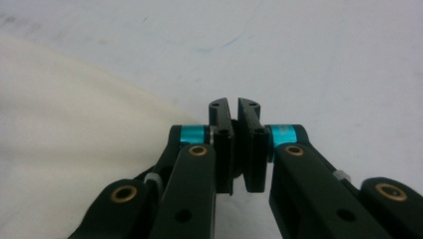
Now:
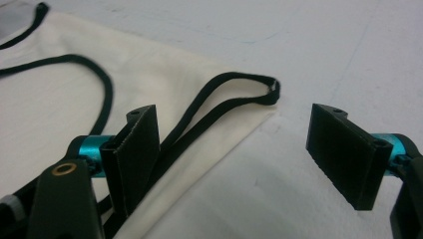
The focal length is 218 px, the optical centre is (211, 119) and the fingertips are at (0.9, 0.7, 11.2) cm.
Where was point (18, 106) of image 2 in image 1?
out of view
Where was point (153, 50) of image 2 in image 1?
[43, 65]
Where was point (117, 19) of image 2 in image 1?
out of view
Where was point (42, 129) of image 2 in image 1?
out of view
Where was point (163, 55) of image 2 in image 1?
[61, 76]
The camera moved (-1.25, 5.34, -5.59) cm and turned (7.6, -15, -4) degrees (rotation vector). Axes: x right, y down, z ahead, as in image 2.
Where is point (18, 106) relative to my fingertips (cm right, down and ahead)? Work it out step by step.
In image 1: out of view, so can't triangulate
Estimated depth ≈ 20.1 cm
Right of the camera ≈ -18.0 cm
Down from the camera ≈ -1.2 cm
From the fingertips = (right, down, depth) - fingertips = (-18.0, -1.2, 20.1) - (0.9, 0.7, 11.2) = (-18.9, -1.9, 8.9) cm
If I closed now, would that point be between the fingertips? no
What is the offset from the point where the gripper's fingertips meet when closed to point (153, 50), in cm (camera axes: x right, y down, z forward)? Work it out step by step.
In image 1: (43, 65)
Lens distortion: small
Without the rotation = (43, 65) rotated by (-7.6, 15, 4) degrees = (125, 92)
Parallax in y = 92 - 50 = 42 px
Pixels from centre = 92 - 119 = -27 px
Depth = (focal length × move down - pixels from centre × move ahead) / parallax = (218 × 5.34 - (-27) × (-5.59)) / 42 = (1164.12 - 150.93) / 42 = 1013.19 / 42 = 24.1 cm
Right of the camera = (x - centre x) × depth / focal length = (153 - 211) × 24.1 / 218 = -6.4 cm
Down from the camera = (y - centre y) × depth / focal length = (50 - 119) × 24.1 / 218 = -7.6 cm
From the fingertips = (right, down, depth) - fingertips = (-6.4, -7.6, 24.1) - (0.9, 0.7, 11.2) = (-7.3, -8.3, 12.9) cm
If I closed now, would that point be between the fingertips? no
